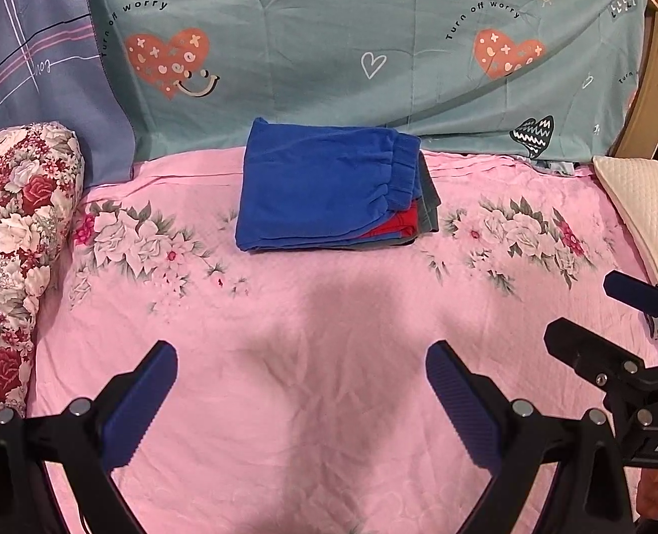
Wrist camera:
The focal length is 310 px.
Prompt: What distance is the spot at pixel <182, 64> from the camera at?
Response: Approximately 31.1 cm.

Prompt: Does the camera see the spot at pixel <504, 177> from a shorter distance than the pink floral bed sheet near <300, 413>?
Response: No.

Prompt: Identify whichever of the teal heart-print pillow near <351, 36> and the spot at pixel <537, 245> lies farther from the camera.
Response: The spot at pixel <537, 245> sits farther back.

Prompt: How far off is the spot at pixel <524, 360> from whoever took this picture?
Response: The depth is 32.8 cm.

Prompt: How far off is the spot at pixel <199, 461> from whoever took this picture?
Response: 24.6 cm.

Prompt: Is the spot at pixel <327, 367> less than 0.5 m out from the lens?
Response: Yes.

